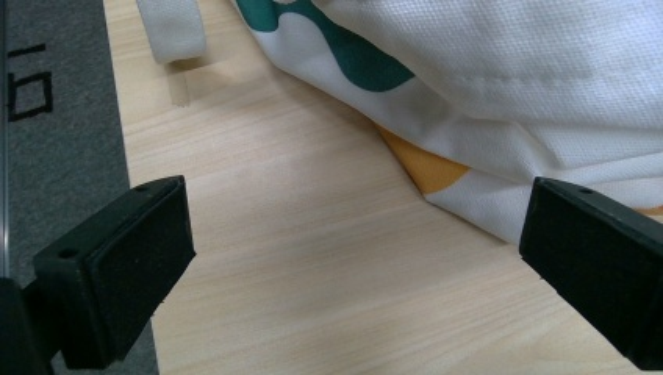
Between pixel (444, 313) and pixel (46, 36), the object deeper in the scene is pixel (46, 36).
Between pixel (197, 336) and pixel (24, 150), the object deeper in the scene is pixel (24, 150).
Between pixel (396, 25) and pixel (315, 100), the object deeper in the scene is pixel (315, 100).
The distance from the camera to pixel (336, 253) is 15.6 centimeters.
The estimated distance from pixel (336, 253) to pixel (396, 25) is 10.1 centimeters.
The estimated distance from pixel (315, 100) to pixel (46, 36) is 113.1 centimeters.
